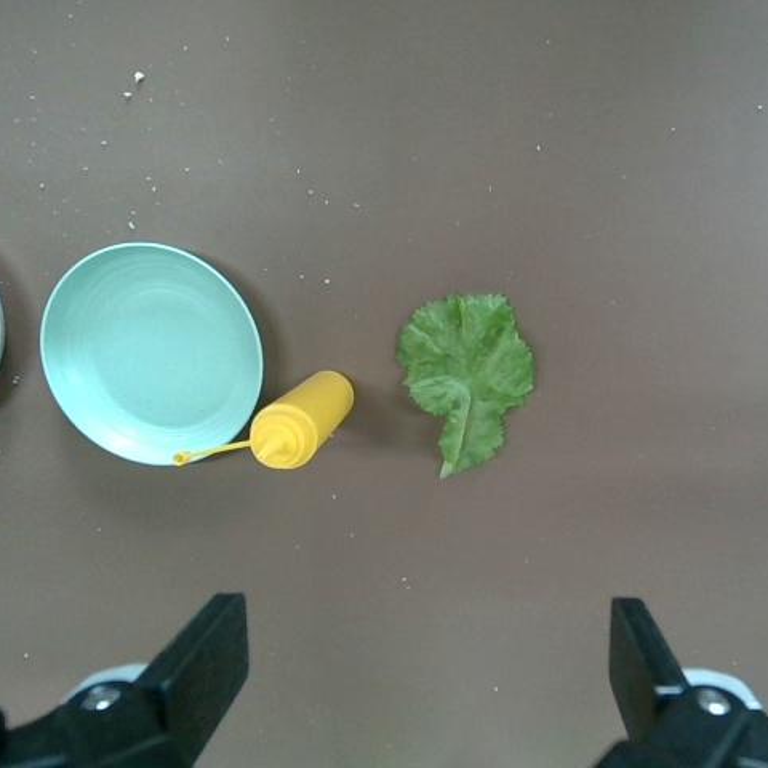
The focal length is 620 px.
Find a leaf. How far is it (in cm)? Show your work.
Position in the image: (463, 352)
Opposite edges: (442, 300), (498, 446)
Apparent size = √((498 - 442)² + (446 - 300)²) = 156 px
Actual size ≈ 14.1 cm
Distance from the camera = focal length × actual size / apparent size = 620 × 14.1 / 156 = 56.0 cm
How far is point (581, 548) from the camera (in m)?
0.592
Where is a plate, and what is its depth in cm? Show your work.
Position in the image: (149, 336)
Opposite edges: (108, 248), (190, 448)
Apparent size = √((190 - 108)² + (448 - 248)²) = 216 px
Actual size ≈ 18.7 cm
Distance from the camera = focal length × actual size / apparent size = 620 × 18.7 / 216 = 53.7 cm
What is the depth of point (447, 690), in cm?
62.8
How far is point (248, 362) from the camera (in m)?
0.549
